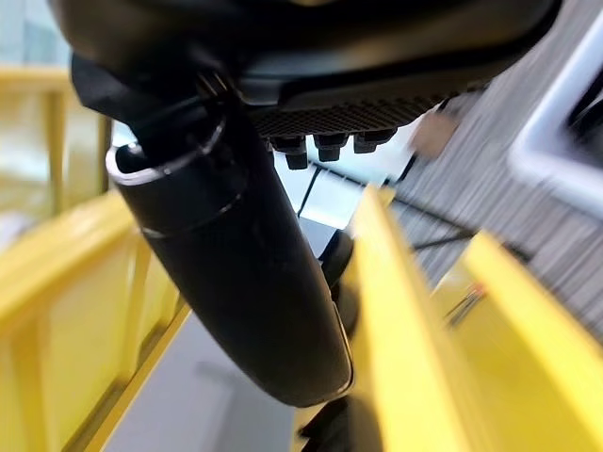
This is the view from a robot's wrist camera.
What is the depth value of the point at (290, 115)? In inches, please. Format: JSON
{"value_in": 2.5}
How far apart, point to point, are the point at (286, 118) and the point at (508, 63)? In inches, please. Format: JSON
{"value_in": 1.7}
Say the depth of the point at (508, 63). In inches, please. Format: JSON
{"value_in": 1.9}
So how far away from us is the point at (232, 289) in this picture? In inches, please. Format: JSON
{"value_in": 2.3}
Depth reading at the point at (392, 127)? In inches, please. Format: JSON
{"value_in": 3.0}
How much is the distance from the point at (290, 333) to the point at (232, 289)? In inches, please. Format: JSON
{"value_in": 0.8}
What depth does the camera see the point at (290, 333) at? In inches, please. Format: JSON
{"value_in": 2.7}
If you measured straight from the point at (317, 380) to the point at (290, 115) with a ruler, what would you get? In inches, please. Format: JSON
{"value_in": 2.8}
